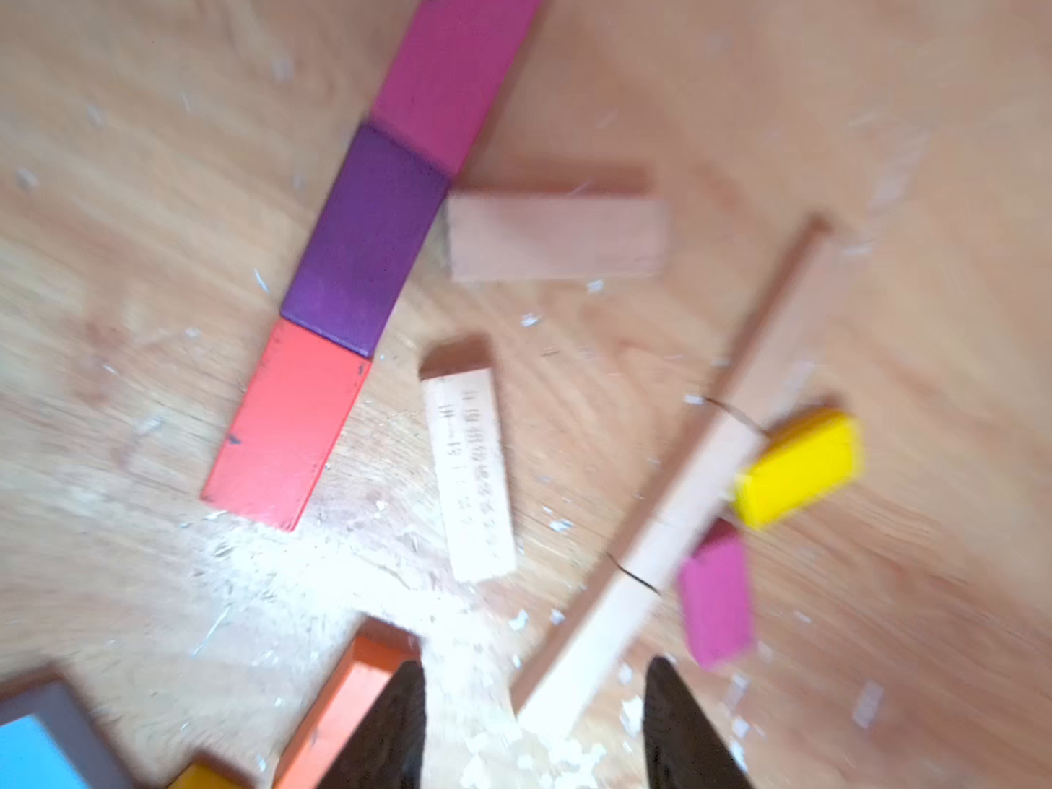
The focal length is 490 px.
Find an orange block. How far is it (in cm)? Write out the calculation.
Pixel: (306, 382)
Endpoints: (247, 517), (325, 339)
Span in pixels = sqrt((325 - 247)^2 + (517 - 339)^2) = 194 px
Physical span ≈ 6.1 cm
Depth = focal length * physical span / span in pixels = 490 * 6.1 / 194 = 15.4 cm
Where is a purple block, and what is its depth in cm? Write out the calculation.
Pixel: (383, 202)
Endpoints: (322, 335), (406, 149)
Span in pixels = sqrt((406 - 322)^2 + (335 - 149)^2) = 204 px
Physical span ≈ 6.0 cm
Depth = focal length * physical span / span in pixels = 490 * 6.0 / 204 = 14.4 cm
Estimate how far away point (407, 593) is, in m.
0.197
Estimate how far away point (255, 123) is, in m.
0.149
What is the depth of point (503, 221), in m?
0.166
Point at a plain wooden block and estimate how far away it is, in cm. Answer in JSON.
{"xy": [513, 235], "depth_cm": 16.7}
